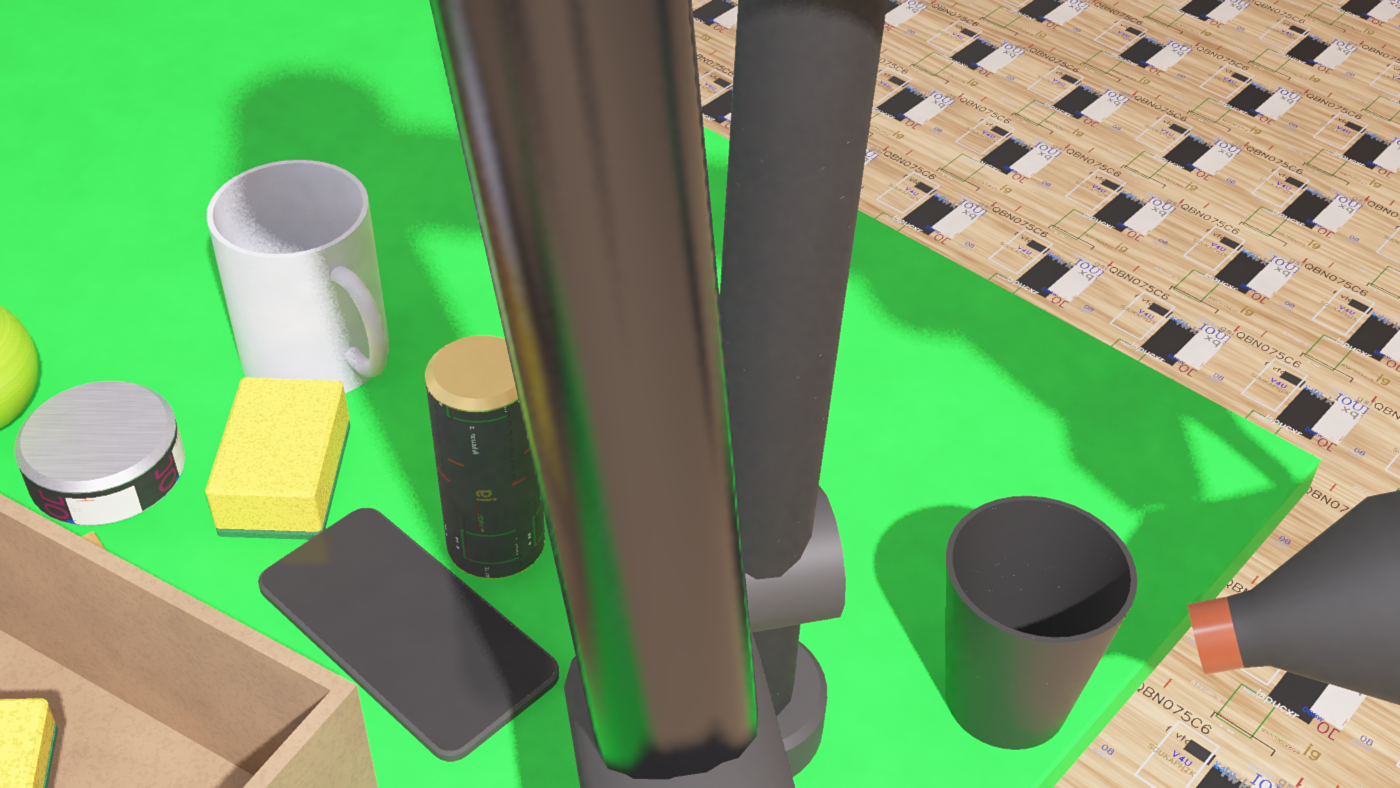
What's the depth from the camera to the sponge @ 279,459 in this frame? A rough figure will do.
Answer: around 881 mm
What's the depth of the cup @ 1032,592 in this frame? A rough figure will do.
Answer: around 818 mm
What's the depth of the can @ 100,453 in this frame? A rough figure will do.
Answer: around 884 mm
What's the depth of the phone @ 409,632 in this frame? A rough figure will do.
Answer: around 837 mm
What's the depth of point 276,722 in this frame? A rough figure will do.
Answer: around 727 mm
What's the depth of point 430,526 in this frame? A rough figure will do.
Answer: around 899 mm
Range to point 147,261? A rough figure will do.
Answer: around 1053 mm
